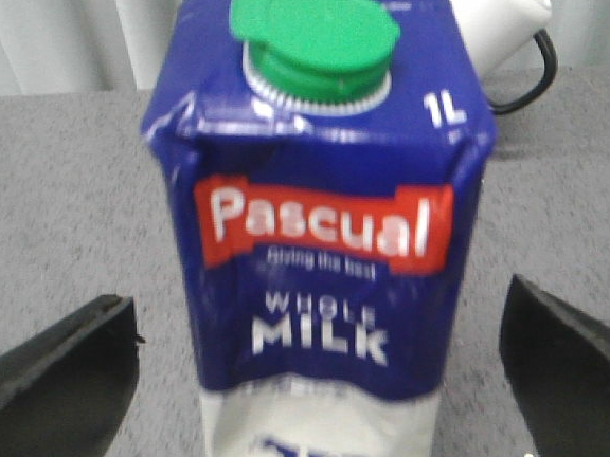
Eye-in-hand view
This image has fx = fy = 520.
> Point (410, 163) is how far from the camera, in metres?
0.102 metres
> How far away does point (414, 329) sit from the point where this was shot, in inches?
5.0 inches
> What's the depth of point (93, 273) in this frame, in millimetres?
346 millimetres
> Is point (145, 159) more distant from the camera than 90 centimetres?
nope
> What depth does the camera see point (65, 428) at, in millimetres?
89 millimetres
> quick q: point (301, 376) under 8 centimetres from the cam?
nope
